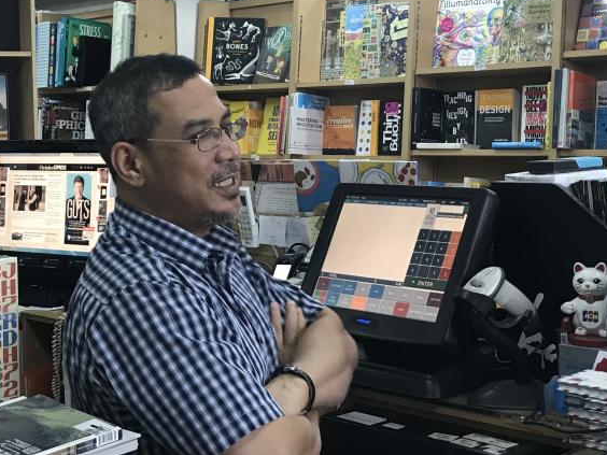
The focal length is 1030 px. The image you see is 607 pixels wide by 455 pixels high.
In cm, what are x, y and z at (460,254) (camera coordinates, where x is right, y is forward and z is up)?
(32, 215, -5)

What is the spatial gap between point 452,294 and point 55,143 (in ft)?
4.69

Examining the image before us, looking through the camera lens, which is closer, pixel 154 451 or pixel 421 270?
pixel 154 451

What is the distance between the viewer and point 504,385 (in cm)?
218

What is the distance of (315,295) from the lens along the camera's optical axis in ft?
7.63

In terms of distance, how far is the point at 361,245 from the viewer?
2335 mm

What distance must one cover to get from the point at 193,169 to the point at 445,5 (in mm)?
3104

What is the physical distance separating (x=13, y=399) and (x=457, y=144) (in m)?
3.29

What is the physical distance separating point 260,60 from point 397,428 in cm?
342

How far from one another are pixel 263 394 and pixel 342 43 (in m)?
3.63

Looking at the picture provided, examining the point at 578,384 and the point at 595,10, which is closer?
the point at 578,384

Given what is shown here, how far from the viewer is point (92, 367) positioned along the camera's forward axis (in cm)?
160

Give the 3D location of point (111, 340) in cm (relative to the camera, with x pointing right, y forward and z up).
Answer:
(-29, 154, -17)

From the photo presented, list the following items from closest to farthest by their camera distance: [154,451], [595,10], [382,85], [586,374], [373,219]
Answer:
[154,451]
[586,374]
[373,219]
[595,10]
[382,85]

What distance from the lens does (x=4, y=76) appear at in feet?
14.6

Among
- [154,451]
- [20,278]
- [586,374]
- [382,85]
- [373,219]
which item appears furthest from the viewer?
[382,85]

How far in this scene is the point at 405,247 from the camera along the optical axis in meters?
2.26

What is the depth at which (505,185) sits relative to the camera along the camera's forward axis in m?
2.28

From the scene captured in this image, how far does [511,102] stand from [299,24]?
3.94 ft

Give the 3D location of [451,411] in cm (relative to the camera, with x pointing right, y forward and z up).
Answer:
(29, 211, -36)

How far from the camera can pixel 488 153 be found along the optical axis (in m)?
4.37

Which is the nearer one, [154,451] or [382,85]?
[154,451]

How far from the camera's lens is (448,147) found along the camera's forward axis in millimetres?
4520
